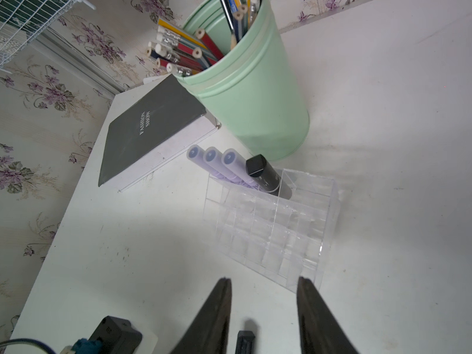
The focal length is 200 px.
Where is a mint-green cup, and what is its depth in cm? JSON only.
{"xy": [247, 89], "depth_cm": 17.6}
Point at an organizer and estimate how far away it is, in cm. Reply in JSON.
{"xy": [273, 232], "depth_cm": 24.5}
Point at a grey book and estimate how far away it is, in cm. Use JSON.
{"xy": [167, 122], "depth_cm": 36.1}
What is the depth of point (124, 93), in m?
0.583
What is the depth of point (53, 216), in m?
0.506
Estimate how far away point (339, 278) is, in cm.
20.2
